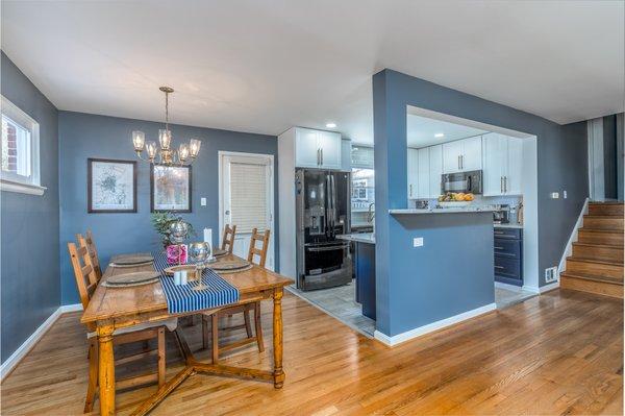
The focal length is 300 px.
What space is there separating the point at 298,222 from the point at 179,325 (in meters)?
2.01

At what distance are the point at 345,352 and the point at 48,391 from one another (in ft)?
7.01

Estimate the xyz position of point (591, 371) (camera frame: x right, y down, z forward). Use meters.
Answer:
(2.03, 1.19, 2.15)

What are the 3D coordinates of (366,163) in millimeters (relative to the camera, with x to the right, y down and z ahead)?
(1025, -855, 5645)

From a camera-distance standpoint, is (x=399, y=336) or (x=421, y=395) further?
(x=399, y=336)

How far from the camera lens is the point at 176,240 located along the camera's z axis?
280 cm

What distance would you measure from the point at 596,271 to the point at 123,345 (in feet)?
19.5

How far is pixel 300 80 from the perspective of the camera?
282 cm

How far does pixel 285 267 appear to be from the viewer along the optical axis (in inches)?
186

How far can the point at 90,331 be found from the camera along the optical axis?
1812 mm

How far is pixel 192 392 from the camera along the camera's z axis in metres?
1.98

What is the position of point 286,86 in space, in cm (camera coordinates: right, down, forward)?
(-25, -121, 294)

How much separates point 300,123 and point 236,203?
61.8 inches

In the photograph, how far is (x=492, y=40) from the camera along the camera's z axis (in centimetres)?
216

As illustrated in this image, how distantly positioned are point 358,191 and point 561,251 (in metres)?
3.27

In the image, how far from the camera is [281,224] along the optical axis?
484 centimetres

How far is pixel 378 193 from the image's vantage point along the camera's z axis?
107 inches

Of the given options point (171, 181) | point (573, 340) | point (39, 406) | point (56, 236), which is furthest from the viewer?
point (171, 181)

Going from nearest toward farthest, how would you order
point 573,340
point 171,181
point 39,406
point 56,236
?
point 39,406 < point 573,340 < point 56,236 < point 171,181

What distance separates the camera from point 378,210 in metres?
2.73

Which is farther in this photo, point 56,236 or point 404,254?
point 56,236

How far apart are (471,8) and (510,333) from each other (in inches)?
109

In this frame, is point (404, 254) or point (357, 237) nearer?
point (404, 254)
